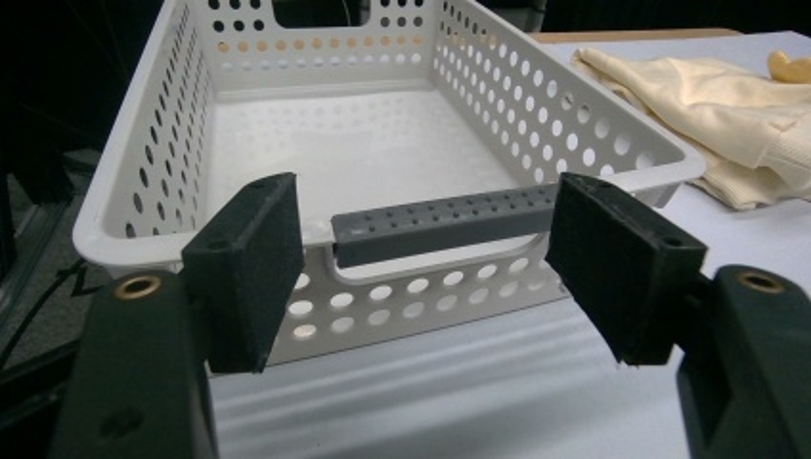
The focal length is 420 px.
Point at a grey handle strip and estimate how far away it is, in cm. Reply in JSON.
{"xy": [398, 232], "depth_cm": 11.5}
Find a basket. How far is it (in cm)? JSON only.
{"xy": [416, 108], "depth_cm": 34.6}
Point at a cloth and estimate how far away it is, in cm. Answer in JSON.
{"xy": [739, 113], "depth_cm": 27.3}
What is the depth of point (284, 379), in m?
0.165
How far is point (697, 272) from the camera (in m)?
0.076
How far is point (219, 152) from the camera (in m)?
0.280
